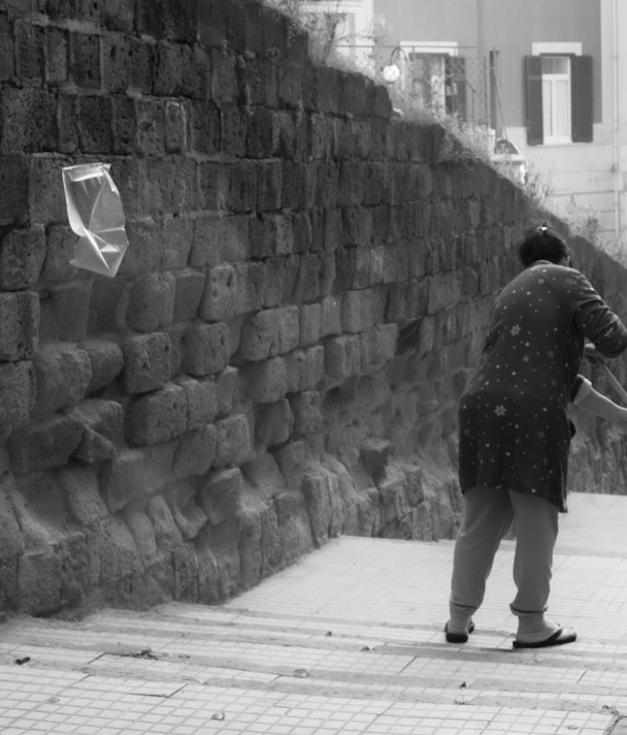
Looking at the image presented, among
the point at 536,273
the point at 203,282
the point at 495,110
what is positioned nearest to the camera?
the point at 536,273

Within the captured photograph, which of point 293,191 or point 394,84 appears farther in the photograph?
point 394,84

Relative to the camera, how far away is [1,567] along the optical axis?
612cm

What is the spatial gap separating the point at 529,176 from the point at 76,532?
13194 millimetres

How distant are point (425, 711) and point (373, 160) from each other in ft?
17.4

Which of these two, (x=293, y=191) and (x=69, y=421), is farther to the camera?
(x=293, y=191)

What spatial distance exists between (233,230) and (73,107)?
146 cm

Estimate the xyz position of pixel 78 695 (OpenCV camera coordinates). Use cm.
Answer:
(-68, 95, 483)

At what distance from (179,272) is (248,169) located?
789mm

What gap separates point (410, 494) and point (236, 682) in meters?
5.16

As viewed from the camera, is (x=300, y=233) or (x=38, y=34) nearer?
(x=38, y=34)

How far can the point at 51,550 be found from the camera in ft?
21.0

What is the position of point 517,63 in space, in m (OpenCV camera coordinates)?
(3.60, -5.37, 29.14)

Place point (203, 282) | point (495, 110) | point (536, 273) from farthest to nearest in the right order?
point (495, 110) > point (203, 282) > point (536, 273)

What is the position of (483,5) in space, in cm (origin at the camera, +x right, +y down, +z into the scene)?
(291, -619, 2825)

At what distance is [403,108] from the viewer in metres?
10.1

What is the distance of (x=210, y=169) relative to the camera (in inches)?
300

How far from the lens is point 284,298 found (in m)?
8.45

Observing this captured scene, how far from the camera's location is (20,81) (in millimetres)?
6239

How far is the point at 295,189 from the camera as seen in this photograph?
27.9 ft

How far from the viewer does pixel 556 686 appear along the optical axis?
17.5 ft

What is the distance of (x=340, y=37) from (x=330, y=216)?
1.64m

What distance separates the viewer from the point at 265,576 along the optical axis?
8.20m
